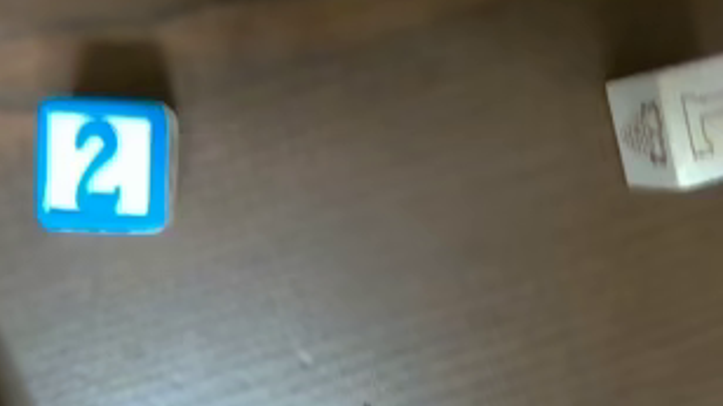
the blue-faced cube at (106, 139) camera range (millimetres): 176
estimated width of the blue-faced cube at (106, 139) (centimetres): 3.1
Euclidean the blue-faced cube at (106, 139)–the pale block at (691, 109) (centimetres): 14.4
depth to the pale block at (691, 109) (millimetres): 191
